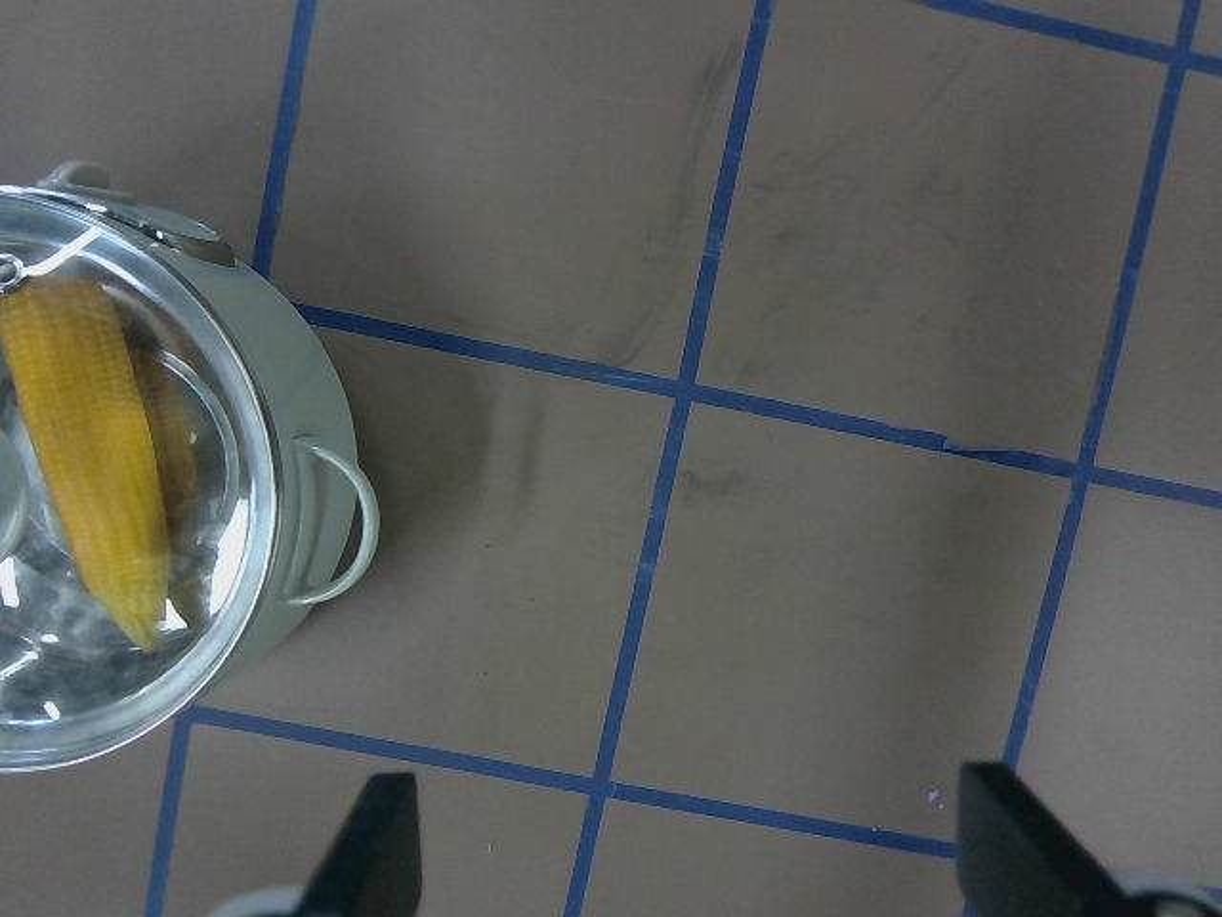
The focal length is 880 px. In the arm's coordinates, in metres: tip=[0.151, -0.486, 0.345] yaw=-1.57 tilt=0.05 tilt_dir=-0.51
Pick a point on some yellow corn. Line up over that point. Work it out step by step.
Yellow corn: at (62, 333)
Going straight down, the gripper lands at: (622, 532)
Error right in the image ≈ -0.254 m
Error up in the image ≈ 0.109 m
Image right, in the arm's axes = (cos(yaw), sin(yaw)) = (cos(-1.57), sin(-1.57)) = (0.001, -1.000)
Image up, in the arm's axes = (-sin(yaw), cos(yaw)) = (1.000, 0.001)
Move = error right × image right + error up × image up = -0.254 × (0.001, -1.000) + 0.109 × (1.000, 0.001) = (0.109, 0.254) m
Goal = tip + move = (0.151, -0.486) + (0.109, 0.254) = (0.260, -0.232) m
Distance to move = √(0.109² + 0.254²) = 0.276 m
Lined up already (within 0.02 m)? 0.276 ≥ 0.02, so no
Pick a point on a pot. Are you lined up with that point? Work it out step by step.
Pot: at (184, 486)
Going straight down, the gripper lands at: (622, 532)
Error right in the image ≈ -0.219 m
Error up in the image ≈ 0.037 m
Image right, in the arm's axes = (cos(yaw), sin(yaw)) = (cos(-1.57), sin(-1.57)) = (0.001, -1.000)
Image up, in the arm's axes = (-sin(yaw), cos(yaw)) = (1.000, 0.001)
Move = error right × image right + error up × image up = -0.219 × (0.001, -1.000) + 0.037 × (1.000, 0.001) = (0.037, 0.219) m
Goal = tip + move = (0.151, -0.486) + (0.037, 0.219) = (0.188, -0.267) m
Distance to move = √(0.037² + 0.219²) = 0.222 m
Lined up (within 0.02 m)? 0.222 ≥ 0.02, so no
